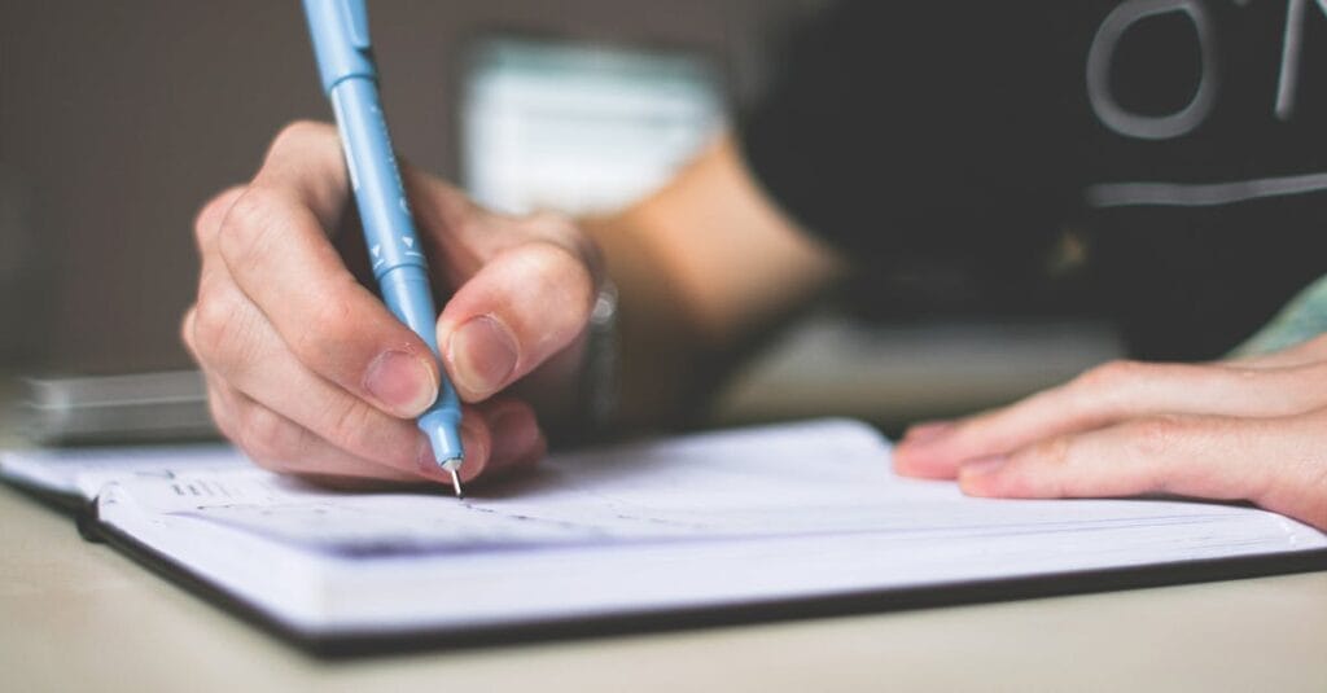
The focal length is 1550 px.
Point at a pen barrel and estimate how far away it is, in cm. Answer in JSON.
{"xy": [389, 220], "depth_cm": 34.3}
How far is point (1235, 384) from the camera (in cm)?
35.9
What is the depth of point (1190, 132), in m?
0.467
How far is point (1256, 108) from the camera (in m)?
0.445
